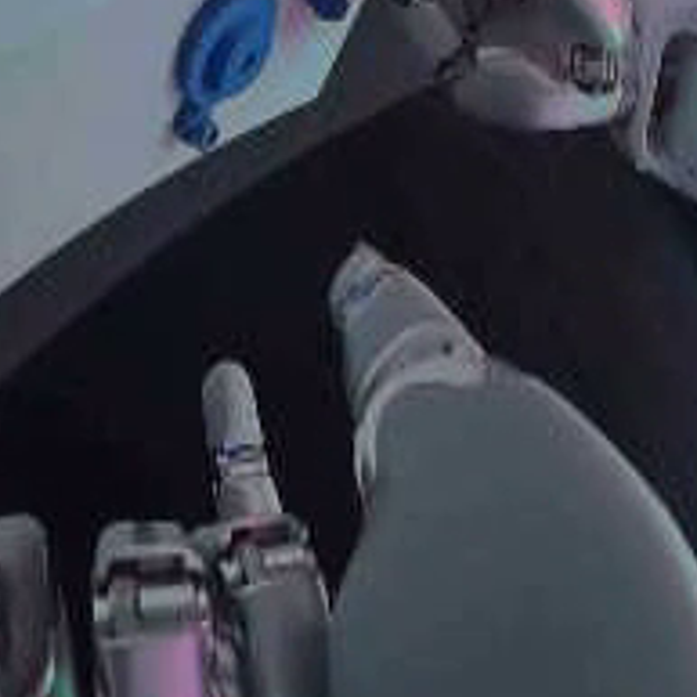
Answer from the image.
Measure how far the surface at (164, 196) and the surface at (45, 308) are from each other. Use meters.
0.10
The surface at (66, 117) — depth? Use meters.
0.18
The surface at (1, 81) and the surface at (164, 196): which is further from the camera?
surface at (164, 196)
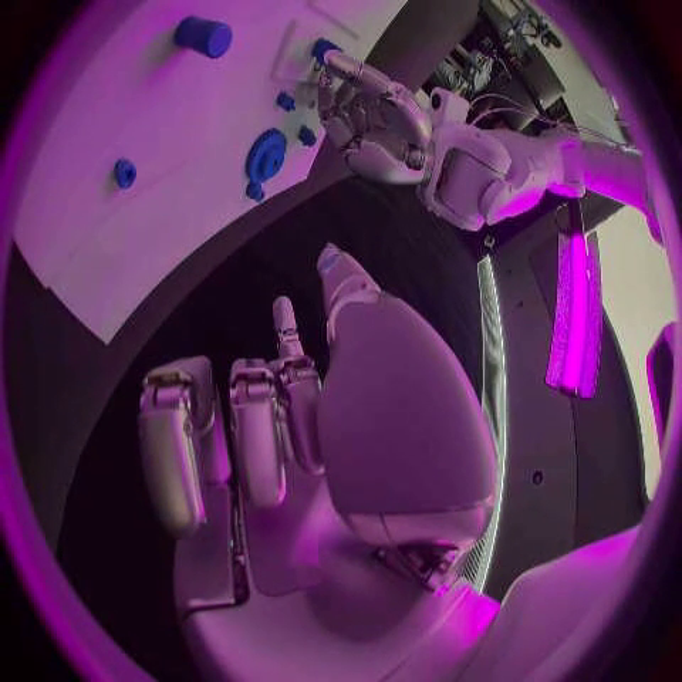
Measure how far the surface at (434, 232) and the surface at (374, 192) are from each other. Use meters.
0.71
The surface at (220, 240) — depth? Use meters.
0.26
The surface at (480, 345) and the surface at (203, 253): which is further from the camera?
surface at (480, 345)
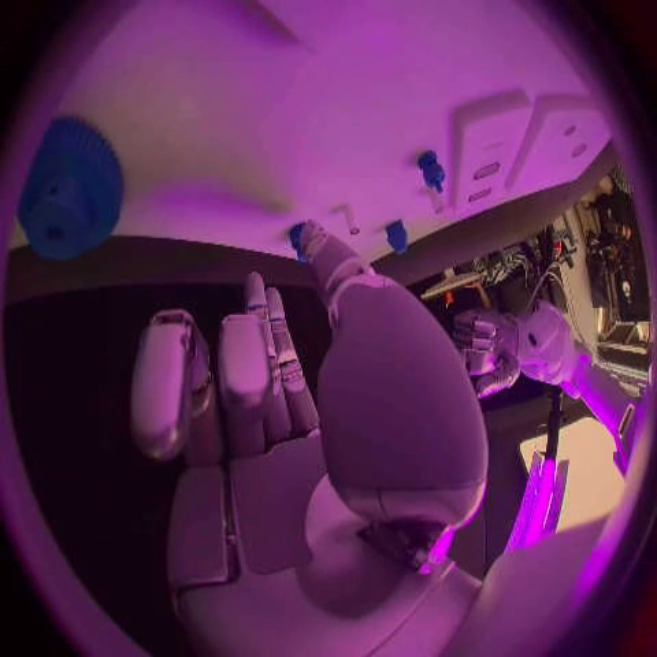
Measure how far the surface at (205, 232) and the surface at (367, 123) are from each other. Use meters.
0.11
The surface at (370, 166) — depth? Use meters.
0.09
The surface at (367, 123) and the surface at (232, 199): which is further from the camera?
surface at (232, 199)
